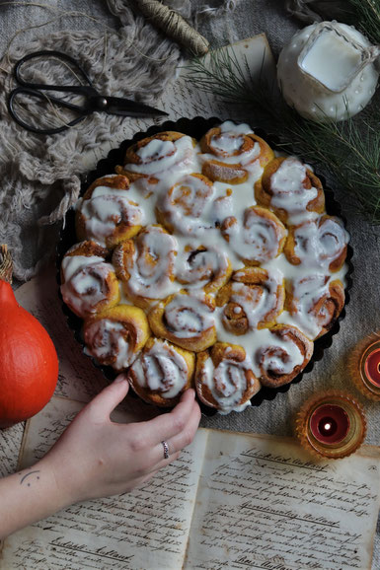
Is the black handled scissors at pixel (79, 90) small enough across to fit a 0.14 metres opening? Return a boolean. True
What width must the gripper clear to close on the red candle at pixel (330, 424) in m? A rough figure will do. Just the number. 0.04
What would you say the width of the tealight holder at pixel (331, 425) is in m? A rough figure will do. Just the number. 0.07
how wide would u say the cinnamon roll at pixel (147, 265) is
Measure in m. A rough figure will do. Just the number. 0.07
What does the round fluted baking pan at pixel (195, 131) measure across in m? A rough figure will do. Just the number. 0.27
